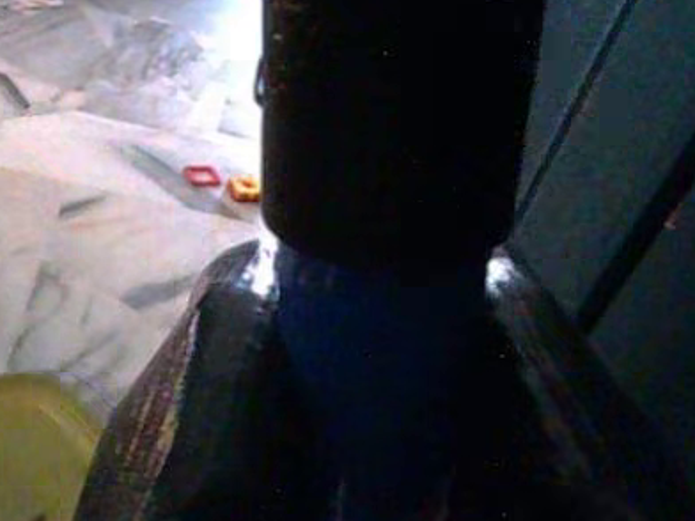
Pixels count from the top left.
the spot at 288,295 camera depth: 3 inches
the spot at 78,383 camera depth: 41 inches
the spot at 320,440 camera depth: 3 inches
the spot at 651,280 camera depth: 15 inches
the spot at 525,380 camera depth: 3 inches
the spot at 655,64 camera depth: 13 inches
